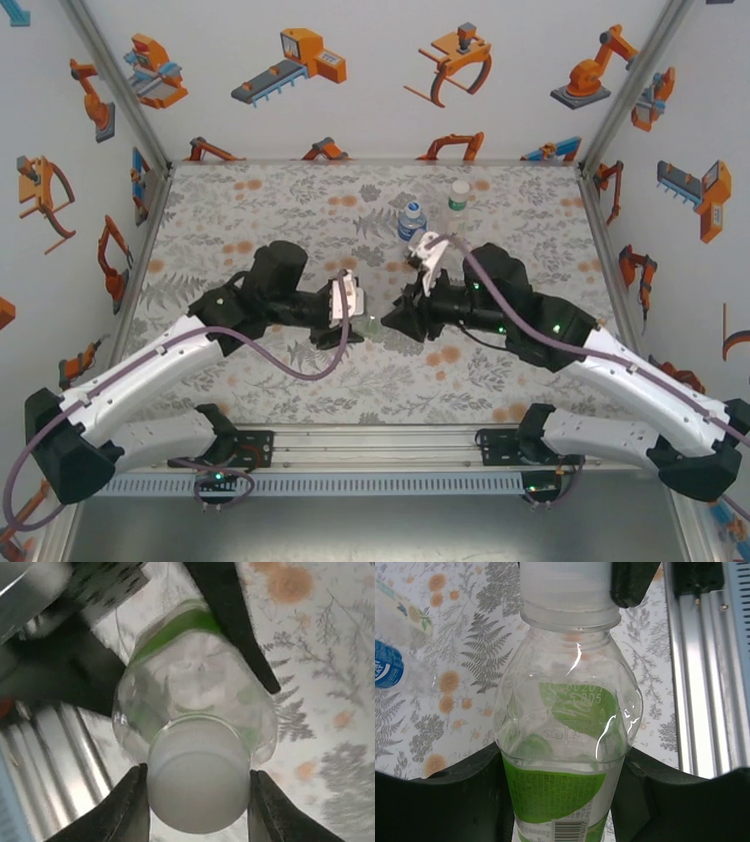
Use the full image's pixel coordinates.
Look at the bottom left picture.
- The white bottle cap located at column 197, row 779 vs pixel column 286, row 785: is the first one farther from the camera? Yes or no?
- No.
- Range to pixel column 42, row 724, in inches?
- 20 in.
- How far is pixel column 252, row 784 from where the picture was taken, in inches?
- 5 in.
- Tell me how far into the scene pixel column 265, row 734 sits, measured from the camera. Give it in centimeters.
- 18 cm.
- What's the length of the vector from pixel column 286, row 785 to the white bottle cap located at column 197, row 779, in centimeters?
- 30 cm.
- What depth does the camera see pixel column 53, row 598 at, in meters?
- 0.10 m.
